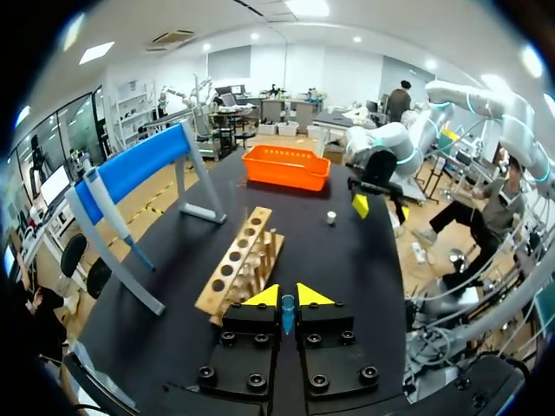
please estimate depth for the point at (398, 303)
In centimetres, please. 30.7 cm
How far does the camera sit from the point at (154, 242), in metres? 0.404 m
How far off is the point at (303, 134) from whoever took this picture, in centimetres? 367.6 cm
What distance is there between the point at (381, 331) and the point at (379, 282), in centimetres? 11.6 cm
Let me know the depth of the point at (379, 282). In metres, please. 0.353 m
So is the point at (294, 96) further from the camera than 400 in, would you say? no
